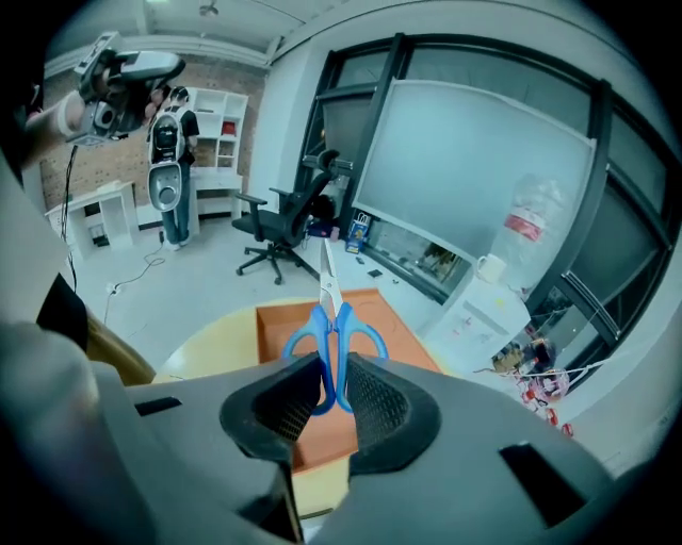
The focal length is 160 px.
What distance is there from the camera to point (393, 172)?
118.3 centimetres

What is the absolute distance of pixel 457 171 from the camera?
0.870 metres

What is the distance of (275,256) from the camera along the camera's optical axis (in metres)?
1.568

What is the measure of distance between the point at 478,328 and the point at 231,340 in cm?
82.7

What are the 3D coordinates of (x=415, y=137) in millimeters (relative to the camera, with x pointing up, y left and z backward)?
(1067, -607, -968)

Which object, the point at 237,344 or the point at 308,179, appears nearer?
the point at 237,344

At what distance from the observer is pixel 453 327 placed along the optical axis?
0.613m

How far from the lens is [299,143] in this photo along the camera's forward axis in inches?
63.19

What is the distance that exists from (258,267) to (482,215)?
1962mm

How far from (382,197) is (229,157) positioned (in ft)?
7.307

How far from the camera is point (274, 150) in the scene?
1.619m

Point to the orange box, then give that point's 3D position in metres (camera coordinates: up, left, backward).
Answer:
[275, 327], at (-0.102, 0.118, -0.289)

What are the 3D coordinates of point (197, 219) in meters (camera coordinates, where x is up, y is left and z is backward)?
(0.680, 1.738, -1.588)

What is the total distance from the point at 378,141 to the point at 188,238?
7.460ft

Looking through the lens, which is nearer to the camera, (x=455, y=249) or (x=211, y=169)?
(x=455, y=249)

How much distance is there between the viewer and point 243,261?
5.122ft

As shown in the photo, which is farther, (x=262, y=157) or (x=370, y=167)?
(x=262, y=157)

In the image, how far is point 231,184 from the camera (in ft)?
5.809
